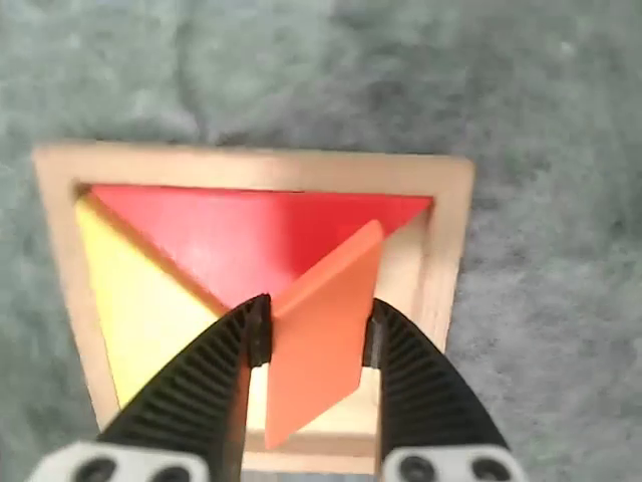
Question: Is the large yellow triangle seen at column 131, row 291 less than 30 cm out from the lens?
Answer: Yes.

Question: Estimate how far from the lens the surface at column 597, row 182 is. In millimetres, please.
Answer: 133 mm.

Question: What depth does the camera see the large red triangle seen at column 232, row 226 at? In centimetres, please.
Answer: 13 cm.

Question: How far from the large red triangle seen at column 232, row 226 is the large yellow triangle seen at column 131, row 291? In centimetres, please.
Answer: 4 cm.

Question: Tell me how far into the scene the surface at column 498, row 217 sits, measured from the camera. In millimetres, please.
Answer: 139 mm.

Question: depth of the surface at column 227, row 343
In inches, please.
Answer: 4 in.

